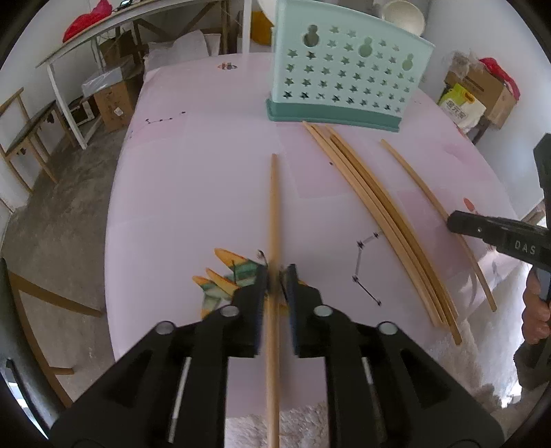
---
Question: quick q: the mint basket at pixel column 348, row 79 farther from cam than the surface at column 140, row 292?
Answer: Yes.

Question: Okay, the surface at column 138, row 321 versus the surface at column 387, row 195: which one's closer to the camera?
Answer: The surface at column 138, row 321.

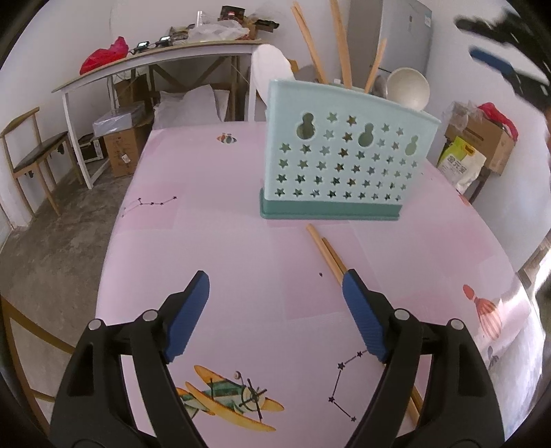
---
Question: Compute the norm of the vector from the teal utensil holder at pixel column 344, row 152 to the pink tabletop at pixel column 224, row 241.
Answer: ~0.145m.

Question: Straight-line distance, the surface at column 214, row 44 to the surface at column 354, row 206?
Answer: ~0.863m.

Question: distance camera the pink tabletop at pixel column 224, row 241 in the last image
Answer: ~0.203m.

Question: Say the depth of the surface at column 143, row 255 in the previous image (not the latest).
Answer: ~0.132m.

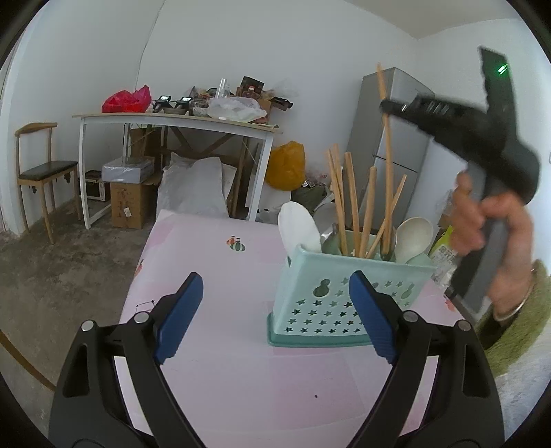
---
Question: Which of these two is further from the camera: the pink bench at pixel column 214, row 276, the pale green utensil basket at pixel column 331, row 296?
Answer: The pink bench.

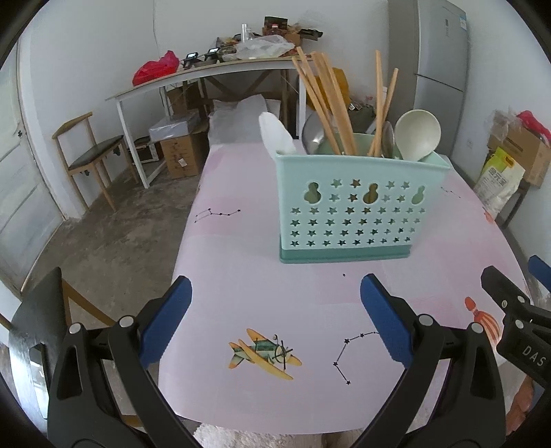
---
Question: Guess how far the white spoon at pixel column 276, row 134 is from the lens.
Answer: ~0.180m.

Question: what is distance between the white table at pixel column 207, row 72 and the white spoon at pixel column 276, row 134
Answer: ~0.928m.

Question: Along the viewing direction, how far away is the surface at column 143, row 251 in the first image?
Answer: ~0.133m.

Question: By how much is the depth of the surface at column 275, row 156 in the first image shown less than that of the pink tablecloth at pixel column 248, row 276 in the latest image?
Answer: 0.061m.

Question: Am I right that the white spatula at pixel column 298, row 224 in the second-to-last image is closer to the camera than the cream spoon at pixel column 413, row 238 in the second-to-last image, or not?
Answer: Yes.

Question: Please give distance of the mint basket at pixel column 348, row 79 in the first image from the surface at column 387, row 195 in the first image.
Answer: ~0.134m.

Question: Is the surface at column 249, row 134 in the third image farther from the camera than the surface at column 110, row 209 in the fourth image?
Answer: No.

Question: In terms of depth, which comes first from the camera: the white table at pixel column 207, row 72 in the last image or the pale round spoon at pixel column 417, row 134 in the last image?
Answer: The pale round spoon.

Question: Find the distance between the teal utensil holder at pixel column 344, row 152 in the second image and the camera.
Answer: ~0.187m.

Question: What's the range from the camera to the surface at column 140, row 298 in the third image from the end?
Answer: ~0.145m.

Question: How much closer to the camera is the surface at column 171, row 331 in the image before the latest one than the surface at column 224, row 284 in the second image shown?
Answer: 0.097m.

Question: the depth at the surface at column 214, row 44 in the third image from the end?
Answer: ~0.616m.

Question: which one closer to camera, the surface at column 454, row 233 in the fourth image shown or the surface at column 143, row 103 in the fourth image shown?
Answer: The surface at column 454, row 233 in the fourth image shown.

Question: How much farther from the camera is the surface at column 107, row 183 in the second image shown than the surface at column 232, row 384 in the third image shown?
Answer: 0.870m.

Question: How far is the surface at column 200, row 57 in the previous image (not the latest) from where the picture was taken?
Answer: ~1.624m.

